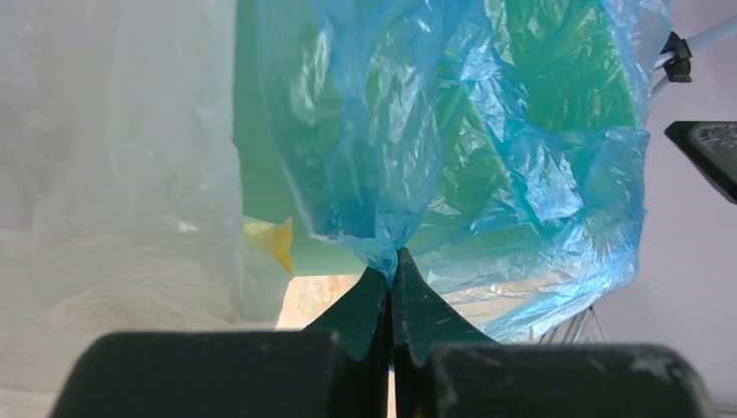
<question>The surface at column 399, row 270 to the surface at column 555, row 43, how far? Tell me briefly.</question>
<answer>Approximately 211 millimeters.</answer>
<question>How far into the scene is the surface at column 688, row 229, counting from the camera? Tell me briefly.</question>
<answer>Looks like 644 millimeters.</answer>
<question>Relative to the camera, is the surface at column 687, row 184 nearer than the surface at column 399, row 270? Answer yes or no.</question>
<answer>no</answer>
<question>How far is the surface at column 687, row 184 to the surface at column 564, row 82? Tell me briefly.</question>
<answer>About 501 millimeters.</answer>
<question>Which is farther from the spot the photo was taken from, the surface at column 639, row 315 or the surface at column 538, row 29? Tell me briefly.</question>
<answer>The surface at column 639, row 315.</answer>
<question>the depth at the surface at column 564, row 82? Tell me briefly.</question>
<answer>Somewhere near 268 millimeters.</answer>
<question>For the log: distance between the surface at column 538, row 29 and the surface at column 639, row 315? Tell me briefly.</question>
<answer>691 millimeters or so.</answer>
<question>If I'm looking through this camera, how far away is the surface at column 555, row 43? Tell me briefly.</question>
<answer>262 millimeters, roughly.</answer>
